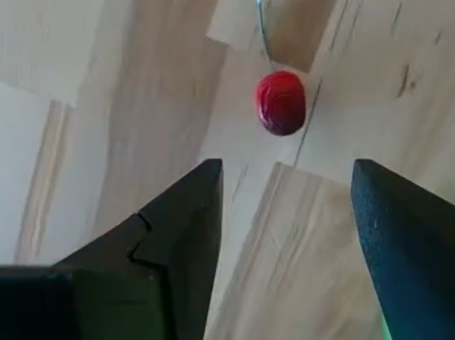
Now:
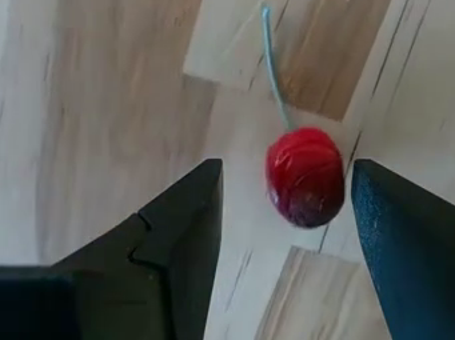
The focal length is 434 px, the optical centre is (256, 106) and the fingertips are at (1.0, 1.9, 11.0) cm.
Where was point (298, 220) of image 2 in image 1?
[275, 129]
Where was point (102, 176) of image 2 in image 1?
[152, 104]
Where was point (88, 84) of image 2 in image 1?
[148, 43]
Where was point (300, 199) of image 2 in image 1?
[277, 114]
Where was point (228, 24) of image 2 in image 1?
[236, 7]
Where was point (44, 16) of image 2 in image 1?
[125, 0]
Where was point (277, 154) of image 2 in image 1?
[264, 87]
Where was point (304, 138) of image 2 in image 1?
[283, 79]
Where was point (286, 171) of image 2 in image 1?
[270, 100]
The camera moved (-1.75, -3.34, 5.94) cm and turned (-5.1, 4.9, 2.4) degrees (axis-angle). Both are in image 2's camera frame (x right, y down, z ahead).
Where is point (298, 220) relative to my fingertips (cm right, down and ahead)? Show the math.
Match in image 1: (275, 129)
Lens distortion: small
Without the rotation = (275, 129) rotated by (5.1, -4.9, -2.4) degrees = (238, 90)
Parallax in y = 90 − 220 = -130 px
Pixels from centre = 90 − 106 = -16 px
Depth = (focal length × move down − pixels from centre × move ahead) ÷ parallax = (434 × (-3.34) − (-16) × 5.94) ÷ (-130) = (-1449.56 − (-95.04)) ÷ (-130) = -1354.52 ÷ (-130) = 10.4 cm
Right of the camera = (x − centre x) × depth ÷ focal length = (298 − 256) × 10.4 ÷ 434 = 1.0 cm
Down from the camera = (y − centre y) × depth ÷ focal length = (220 − 106) × 10.4 ÷ 434 = 2.7 cm
From the fingertips = (right, down, depth) − fingertips = (1.0, 2.7, 10.4) − (1.0, 1.9, 11.0) = (0.0, 0.8, -0.6) cm
Would the fingertips close on that exact spot? yes
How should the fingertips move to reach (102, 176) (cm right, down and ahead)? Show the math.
Match in image 1: (152, 104)
Lens distortion: small
Without the rotation = (152, 104) rotated by (5.1, -4.9, -2.4) degrees = (110, 70)
Parallax in y = 70 − 176 = -106 px
Pixels from centre = 70 − 106 = -36 px
Depth = (focal length × move down − pixels from centre × move ahead) ÷ parallax = (434 × (-3.34) − (-36) × 5.94) ÷ (-106) = (-1449.56 − (-213.84)) ÷ (-106) = -1235.72 ÷ (-106) = 11.7 cm
Right of the camera = (x − centre x) × depth ÷ focal length = (102 − 256) × 11.7 ÷ 434 = -4.2 cm
Down from the camera = (y − centre y) × depth ÷ focal length = (176 − 106) × 11.7 ÷ 434 = 1.9 cm
From the fingertips = (right, down, depth) − fingertips = (-4.2, 1.9, 11.7) − (1.0, 1.9, 11.0) = (-5.2, 0.0, 0.7) cm
Would the fingertips close on that exact spot? no
